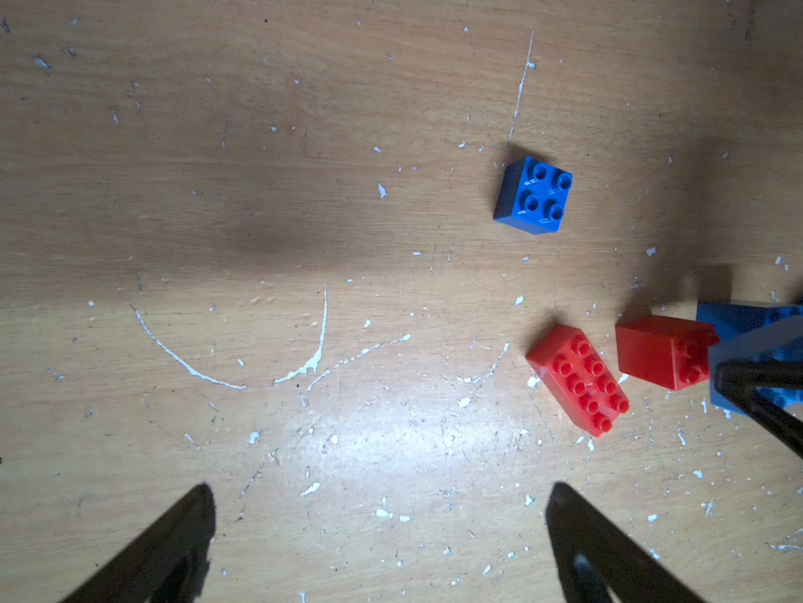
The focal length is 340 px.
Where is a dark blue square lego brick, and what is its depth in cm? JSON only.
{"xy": [531, 203], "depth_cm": 19.4}
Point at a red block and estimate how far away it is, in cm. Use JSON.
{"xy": [565, 361], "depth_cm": 20.7}
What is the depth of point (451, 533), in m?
0.23
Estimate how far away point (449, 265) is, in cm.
20.8
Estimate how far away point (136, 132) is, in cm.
16.6
